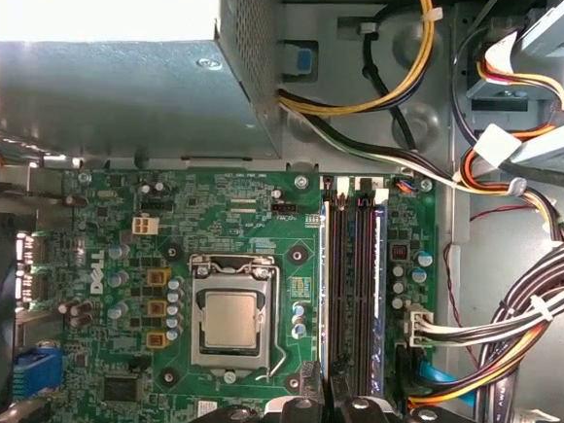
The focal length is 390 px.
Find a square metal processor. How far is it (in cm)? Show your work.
Location: (229, 312)
Opposite edges: (229, 291), (229, 348)
Apparent size = 348 - 291 = 57 px
Physical size ≈ 3.3 cm
Distance from the camera = focal length · physical size / apparent size = 390 · 3.3 / 57 = 22.6 cm
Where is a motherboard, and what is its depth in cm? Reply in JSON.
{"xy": [191, 289], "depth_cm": 22.8}
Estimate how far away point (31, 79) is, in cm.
11.5
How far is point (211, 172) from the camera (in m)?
0.23
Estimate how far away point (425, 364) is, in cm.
19.8
